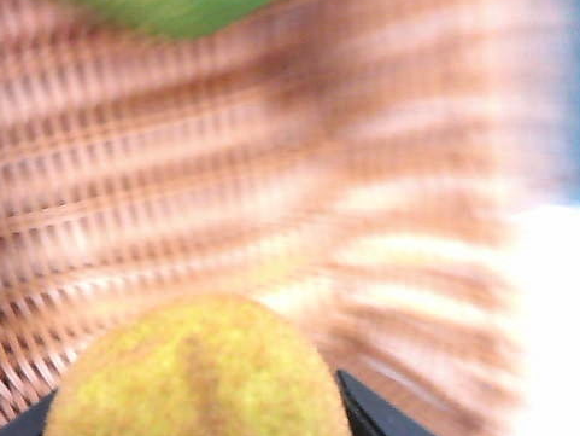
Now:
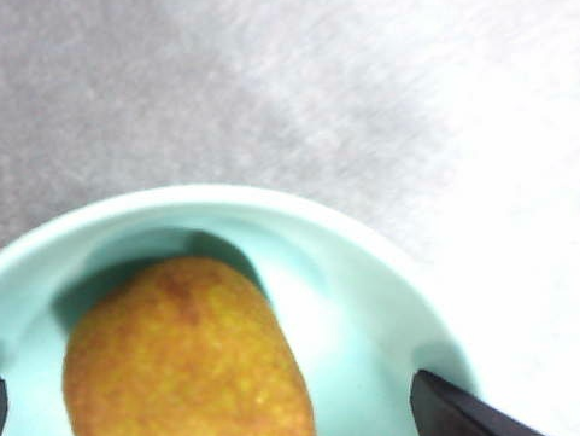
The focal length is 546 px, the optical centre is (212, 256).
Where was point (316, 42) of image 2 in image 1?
out of view
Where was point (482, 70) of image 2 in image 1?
out of view
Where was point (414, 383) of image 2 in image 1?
on the gripper
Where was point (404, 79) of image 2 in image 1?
out of view
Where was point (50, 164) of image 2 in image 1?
out of view
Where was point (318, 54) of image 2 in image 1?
out of view
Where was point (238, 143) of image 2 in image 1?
out of view
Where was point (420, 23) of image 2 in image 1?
out of view
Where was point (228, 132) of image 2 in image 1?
out of view
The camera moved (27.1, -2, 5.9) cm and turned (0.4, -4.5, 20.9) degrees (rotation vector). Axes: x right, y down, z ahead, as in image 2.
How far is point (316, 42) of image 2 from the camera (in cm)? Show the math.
Same point in image 1: out of view, so can't triangulate
Depth: about 15.3 cm
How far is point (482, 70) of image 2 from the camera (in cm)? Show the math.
Same point in image 1: out of view, so can't triangulate
Depth: about 15.9 cm
